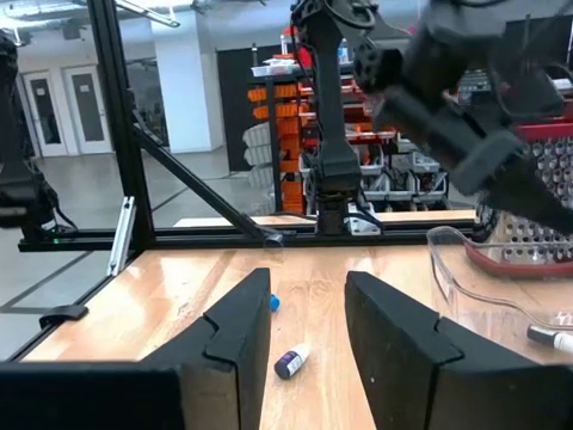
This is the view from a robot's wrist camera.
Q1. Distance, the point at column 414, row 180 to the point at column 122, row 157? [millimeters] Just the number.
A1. 1958

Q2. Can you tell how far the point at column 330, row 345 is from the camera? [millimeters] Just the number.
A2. 432

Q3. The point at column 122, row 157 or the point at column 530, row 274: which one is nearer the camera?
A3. point at column 530, row 274

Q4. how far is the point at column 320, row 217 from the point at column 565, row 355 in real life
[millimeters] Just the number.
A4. 397

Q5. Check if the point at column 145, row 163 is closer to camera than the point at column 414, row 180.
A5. Yep

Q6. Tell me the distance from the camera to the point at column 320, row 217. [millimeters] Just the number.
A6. 699

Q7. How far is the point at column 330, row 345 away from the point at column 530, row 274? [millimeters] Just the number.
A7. 304

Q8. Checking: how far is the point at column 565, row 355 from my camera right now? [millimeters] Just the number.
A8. 392

